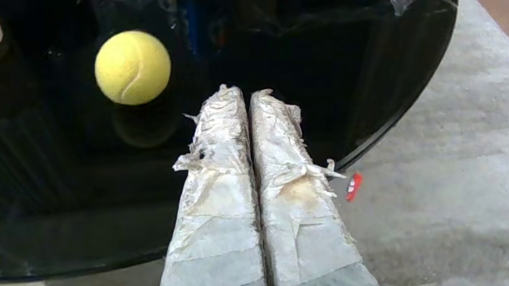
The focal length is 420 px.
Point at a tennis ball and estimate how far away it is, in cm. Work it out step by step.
Location: (132, 66)
Edges: (95, 68), (170, 68)
Size in pixels = 170 − 95 = 75 px
Actual size ≈ 6.4 cm
Depth = focal length × actual size ÷ size in pixels = 420 × 6.4 ÷ 75 = 35.8 cm
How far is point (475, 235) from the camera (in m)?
0.722
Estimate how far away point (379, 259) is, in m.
0.708
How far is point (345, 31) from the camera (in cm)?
43.5
